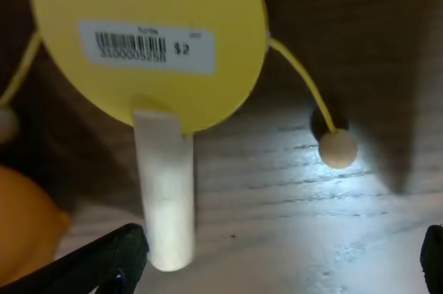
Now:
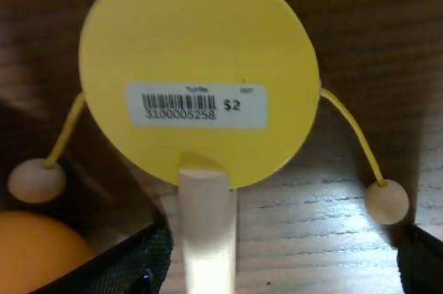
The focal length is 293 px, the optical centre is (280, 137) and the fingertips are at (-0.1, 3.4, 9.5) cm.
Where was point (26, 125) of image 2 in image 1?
out of view
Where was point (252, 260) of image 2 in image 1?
[213, 212]
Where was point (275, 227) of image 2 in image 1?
[235, 178]
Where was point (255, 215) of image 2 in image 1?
[215, 165]
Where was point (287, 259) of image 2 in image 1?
[248, 210]
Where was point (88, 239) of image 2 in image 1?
[49, 191]
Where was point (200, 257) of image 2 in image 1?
[158, 211]
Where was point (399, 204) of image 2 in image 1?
[349, 150]
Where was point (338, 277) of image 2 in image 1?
[299, 228]
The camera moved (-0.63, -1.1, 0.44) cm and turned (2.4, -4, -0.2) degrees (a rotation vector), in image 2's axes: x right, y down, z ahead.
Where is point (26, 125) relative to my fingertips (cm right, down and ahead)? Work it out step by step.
Match in image 1: out of view, so can't triangulate
Estimated depth ≈ 7.5 cm
Right of the camera = (x - centre x) * depth / focal length = (26 - 280) * 7.5 / 293 = -6.5 cm
Down from the camera = (y - centre y) * depth / focal length = (125 - 137) * 7.5 / 293 = -0.3 cm
From the fingertips = (right, down, depth) - fingertips = (-6.5, -0.3, 7.5) - (-0.1, 3.4, 9.5) = (-6.4, -3.7, -2.0) cm
If I closed now, would that point be between the fingertips? no
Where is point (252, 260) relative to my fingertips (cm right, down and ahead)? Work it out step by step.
Match in image 1: (213, 212)
Lens distortion: small
Corrected for the turn = (213, 212) rotated by (-2.4, 4, 0.2) degrees = (233, 224)
Parallax in y = 224 - 260 = -36 px
Pixels from centre = 224 - 137 = 87 px
Depth = (focal length * move down - pixels from centre * move ahead) / parallax = (293 * (-1.1) - 87 * 0.44) / (-36) = (-322.3 - 38.28) / (-36) = -360.58 / (-36) = 10.0 cm
Right of the camera = (x - centre x) * depth / focal length = (252 - 280) * 10.0 / 293 = -1.0 cm
Down from the camera = (y - centre y) * depth / focal length = (260 - 137) * 10.0 / 293 = 4.2 cm
From the fingertips = (right, down, depth) - fingertips = (-1.0, 4.2, 10.0) - (-0.1, 3.4, 9.5) = (-0.9, 0.8, 0.5) cm
If I closed now, would that point be between the fingertips? yes
